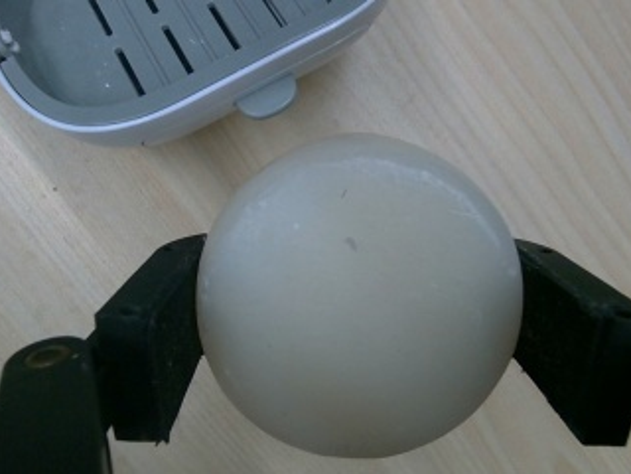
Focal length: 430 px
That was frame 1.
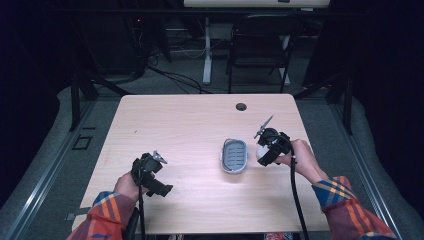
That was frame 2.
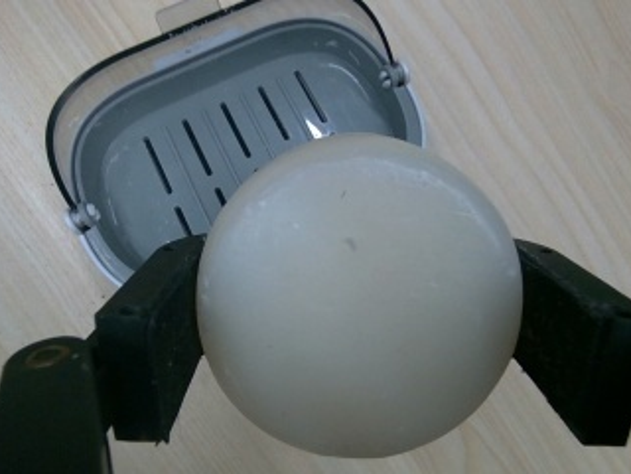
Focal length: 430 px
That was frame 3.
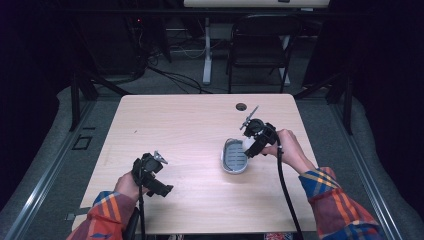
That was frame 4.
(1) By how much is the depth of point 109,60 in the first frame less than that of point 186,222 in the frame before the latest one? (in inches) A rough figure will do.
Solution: 1 in.
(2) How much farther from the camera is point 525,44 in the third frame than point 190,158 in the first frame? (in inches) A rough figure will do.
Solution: 2 in.
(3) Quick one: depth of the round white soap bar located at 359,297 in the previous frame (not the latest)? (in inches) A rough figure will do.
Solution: ~3 in.
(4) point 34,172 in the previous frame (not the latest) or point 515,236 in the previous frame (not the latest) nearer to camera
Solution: Point 34,172 in the previous frame (not the latest).
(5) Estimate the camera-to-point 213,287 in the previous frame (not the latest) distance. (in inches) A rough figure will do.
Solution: ~3 in.
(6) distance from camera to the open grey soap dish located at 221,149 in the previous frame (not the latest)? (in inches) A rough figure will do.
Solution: ~7 in.
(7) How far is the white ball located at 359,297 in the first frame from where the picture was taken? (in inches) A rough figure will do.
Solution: ~3 in.
